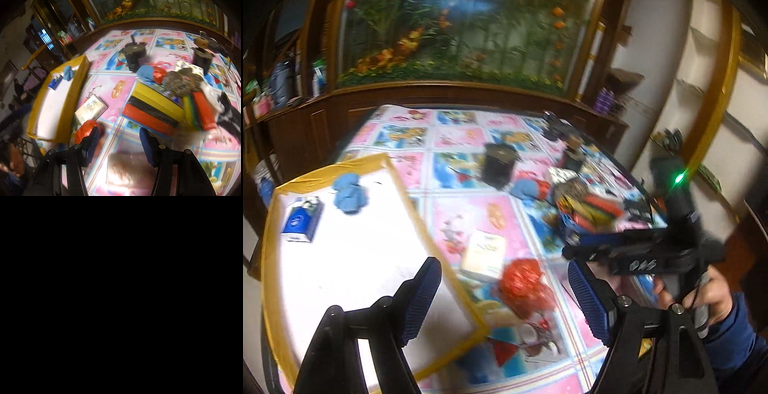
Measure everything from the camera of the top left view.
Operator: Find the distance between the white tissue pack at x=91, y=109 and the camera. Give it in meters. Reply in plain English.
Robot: The range from the camera to the white tissue pack at x=91, y=109 is 0.189 meters.
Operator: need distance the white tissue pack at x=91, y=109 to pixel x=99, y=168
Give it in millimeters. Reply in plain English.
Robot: The straight-line distance between the white tissue pack at x=91, y=109 and pixel x=99, y=168 is 121 millimeters.
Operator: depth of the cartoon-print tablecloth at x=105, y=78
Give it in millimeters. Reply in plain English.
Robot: Along the camera's viewing axis, the cartoon-print tablecloth at x=105, y=78 is 258 millimeters out.
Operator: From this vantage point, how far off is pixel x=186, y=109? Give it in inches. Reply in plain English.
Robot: In camera coordinates, pixel x=186, y=109 has a depth of 4.3 inches.
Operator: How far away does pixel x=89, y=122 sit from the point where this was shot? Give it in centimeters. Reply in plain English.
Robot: In camera coordinates, pixel x=89, y=122 has a depth of 15.9 centimeters.
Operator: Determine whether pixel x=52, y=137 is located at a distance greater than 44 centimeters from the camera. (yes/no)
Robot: no
